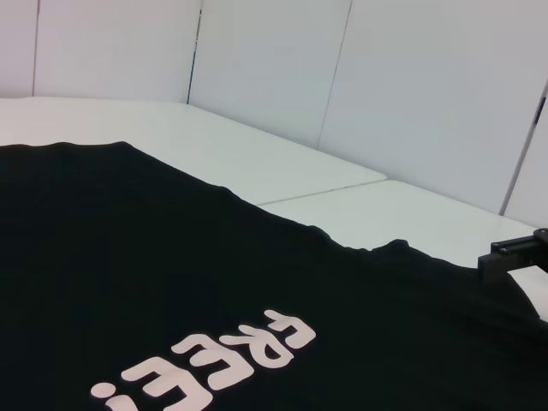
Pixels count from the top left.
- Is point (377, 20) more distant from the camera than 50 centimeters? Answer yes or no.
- yes
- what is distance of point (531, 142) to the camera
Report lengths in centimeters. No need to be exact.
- 84 centimeters
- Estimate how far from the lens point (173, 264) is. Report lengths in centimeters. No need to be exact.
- 46 centimeters
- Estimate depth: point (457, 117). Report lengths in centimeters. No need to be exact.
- 91 centimeters
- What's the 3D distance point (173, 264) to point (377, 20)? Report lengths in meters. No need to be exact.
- 0.70 meters
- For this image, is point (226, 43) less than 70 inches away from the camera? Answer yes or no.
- yes
